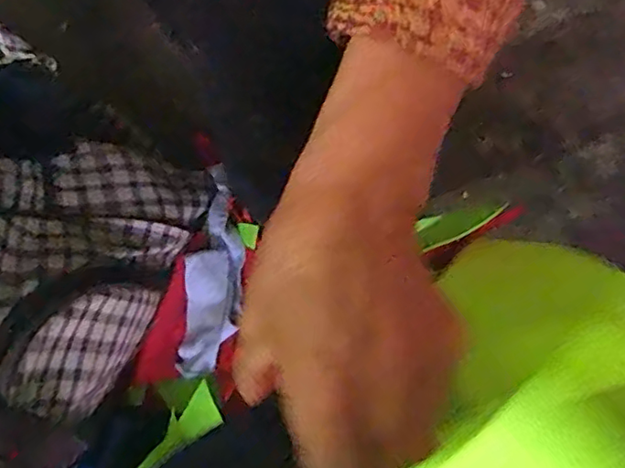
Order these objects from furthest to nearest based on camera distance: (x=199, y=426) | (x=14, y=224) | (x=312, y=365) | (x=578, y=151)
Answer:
1. (x=578, y=151)
2. (x=199, y=426)
3. (x=14, y=224)
4. (x=312, y=365)

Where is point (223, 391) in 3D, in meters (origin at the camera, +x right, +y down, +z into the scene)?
(-0.065, 0.116, 0.447)

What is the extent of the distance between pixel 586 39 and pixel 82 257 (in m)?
0.504

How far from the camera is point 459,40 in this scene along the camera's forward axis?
23.5 cm

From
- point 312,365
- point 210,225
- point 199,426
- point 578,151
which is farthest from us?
point 578,151

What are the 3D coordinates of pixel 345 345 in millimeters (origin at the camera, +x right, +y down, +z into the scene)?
(11, 39, 211)

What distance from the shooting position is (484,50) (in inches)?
9.67

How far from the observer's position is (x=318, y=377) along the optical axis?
20.7cm

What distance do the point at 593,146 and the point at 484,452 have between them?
499mm

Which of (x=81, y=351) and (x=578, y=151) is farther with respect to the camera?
(x=578, y=151)

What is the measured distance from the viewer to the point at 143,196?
0.449 m

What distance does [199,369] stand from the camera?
455 millimetres

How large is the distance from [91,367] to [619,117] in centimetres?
50.7

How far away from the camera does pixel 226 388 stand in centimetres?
44.8

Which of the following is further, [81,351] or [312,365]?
[81,351]

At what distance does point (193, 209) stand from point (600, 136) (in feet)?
1.254

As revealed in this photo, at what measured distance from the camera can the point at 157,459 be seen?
427 millimetres

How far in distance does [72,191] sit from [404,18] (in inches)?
11.30

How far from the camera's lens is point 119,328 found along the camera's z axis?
1.356 ft

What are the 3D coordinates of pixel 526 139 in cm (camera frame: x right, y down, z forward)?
(20.4, -9.0, 57.8)

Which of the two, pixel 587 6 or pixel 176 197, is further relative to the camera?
pixel 587 6

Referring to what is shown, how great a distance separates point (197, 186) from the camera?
49.8cm

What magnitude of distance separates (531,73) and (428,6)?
0.405 metres
